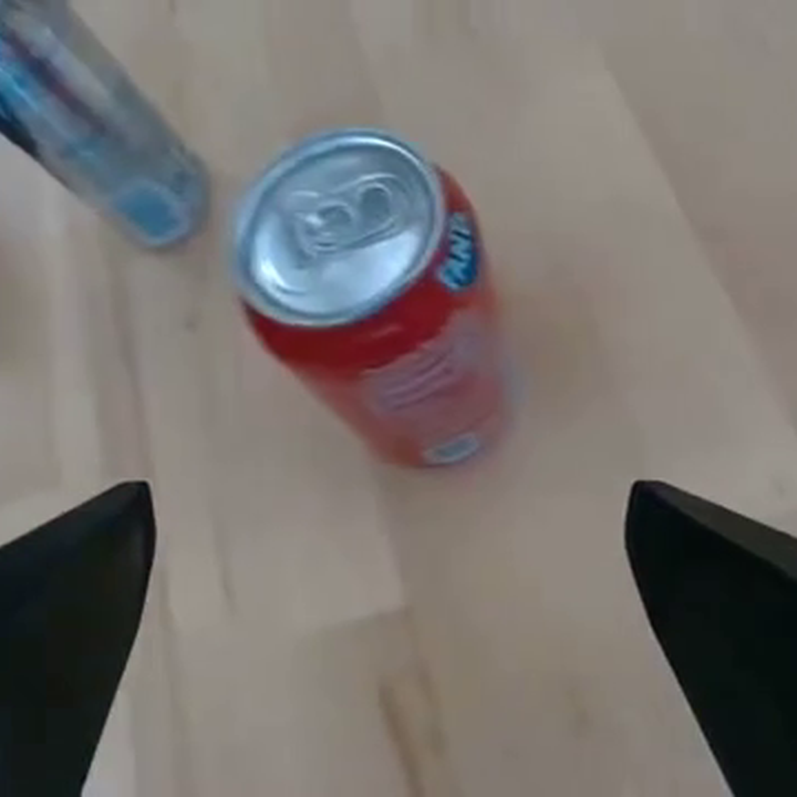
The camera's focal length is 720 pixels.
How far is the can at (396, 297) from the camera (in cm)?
17.8
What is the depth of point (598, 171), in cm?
28.8
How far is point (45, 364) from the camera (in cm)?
35.2
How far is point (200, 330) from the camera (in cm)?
32.7
